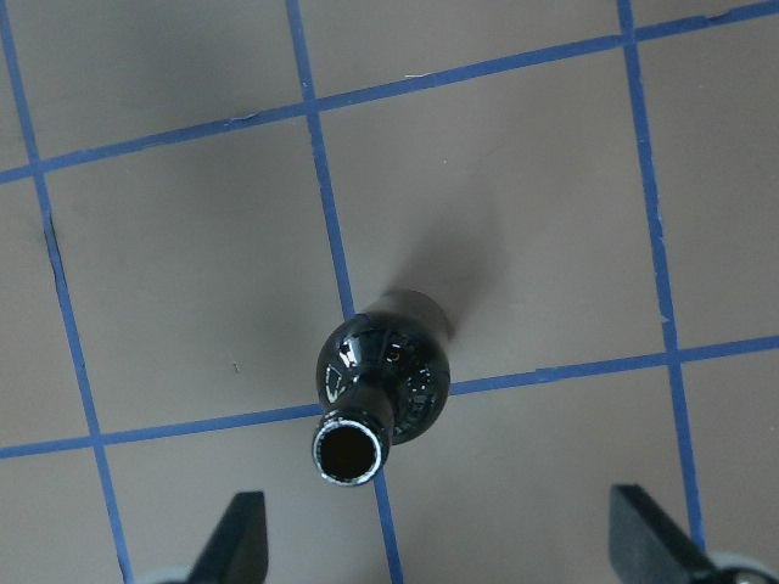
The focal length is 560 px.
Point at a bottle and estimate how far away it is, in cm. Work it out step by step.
Position in the image: (382, 368)
Endpoints: (317, 385), (448, 391)
Apparent size = sqrt((448 - 317)^2 + (391 - 385)^2) = 131 px
True size ≈ 6.9 cm
Depth = focal length * true size / apparent size = 560 * 6.9 / 131 = 29.5 cm
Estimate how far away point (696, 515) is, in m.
0.435
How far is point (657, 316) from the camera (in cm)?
42.3
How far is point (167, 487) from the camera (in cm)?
48.4
